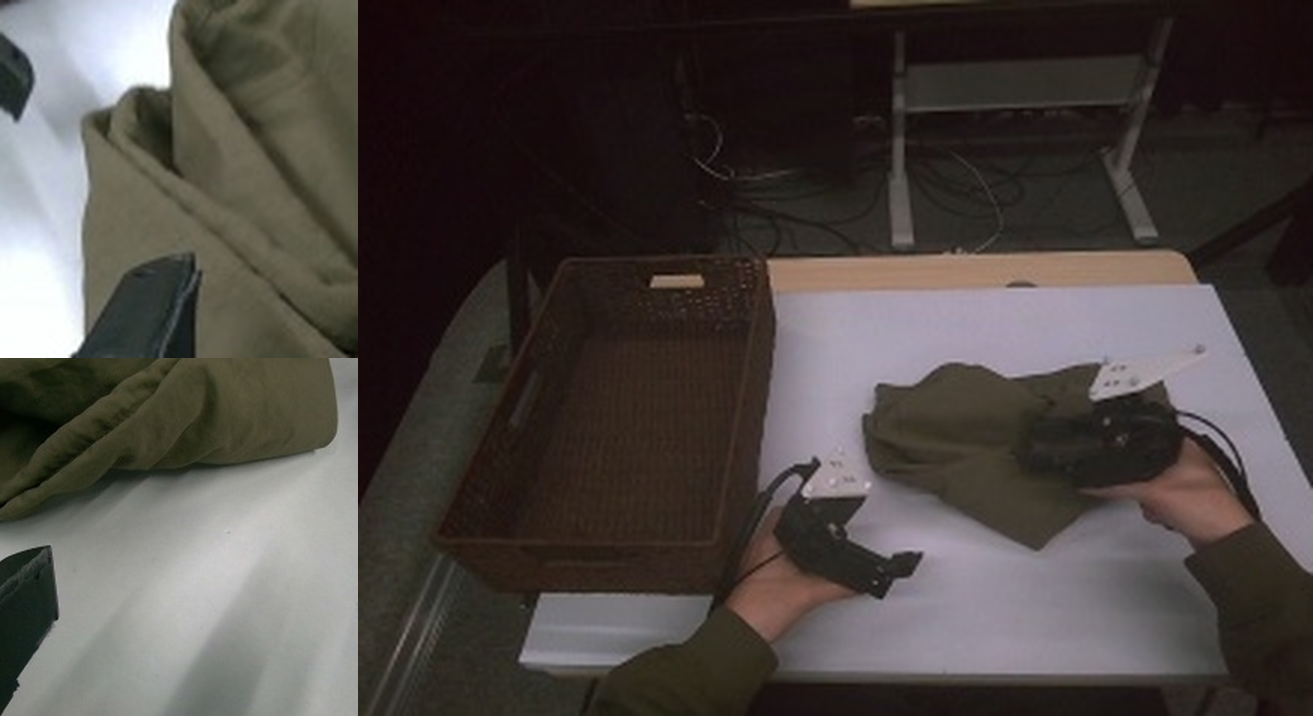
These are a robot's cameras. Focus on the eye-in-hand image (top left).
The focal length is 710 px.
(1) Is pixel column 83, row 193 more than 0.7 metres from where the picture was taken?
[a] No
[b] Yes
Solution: a
